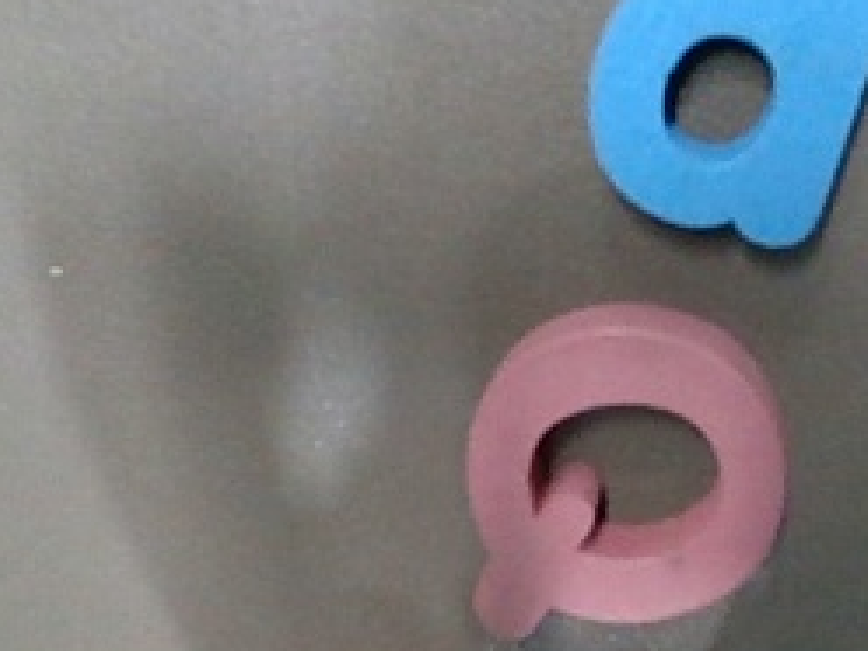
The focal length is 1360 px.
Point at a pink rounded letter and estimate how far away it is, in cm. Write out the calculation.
Location: (568, 561)
Opposite edges: (470, 477), (781, 460)
Size in pixels = sqrt((781 - 470)**2 + (477 - 460)**2) = 311 px
Physical size ~ 3.1 cm
Distance = focal length * physical size / size in pixels = 1360 * 3.1 / 311 = 13.6 cm
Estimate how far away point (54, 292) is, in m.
0.14
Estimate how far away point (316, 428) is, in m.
0.14
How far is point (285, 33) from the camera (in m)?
0.13
